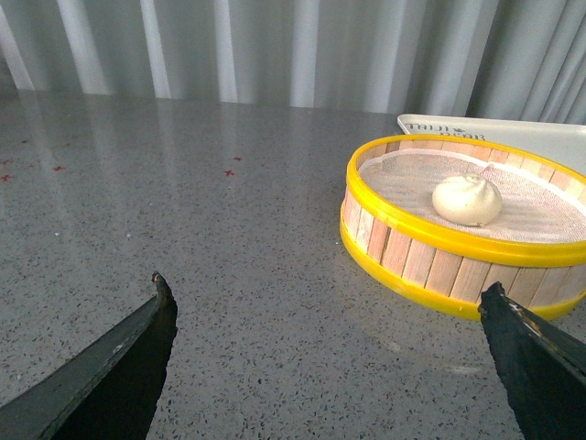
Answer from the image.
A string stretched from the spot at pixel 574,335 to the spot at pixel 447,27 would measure 60.2 cm.
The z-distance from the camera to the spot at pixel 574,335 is 25.6 cm.
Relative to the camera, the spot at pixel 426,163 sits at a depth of 40.8 cm.
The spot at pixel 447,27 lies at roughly 66.0 cm from the camera.
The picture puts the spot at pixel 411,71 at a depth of 70.2 cm.
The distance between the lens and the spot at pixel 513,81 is 68.9 cm.
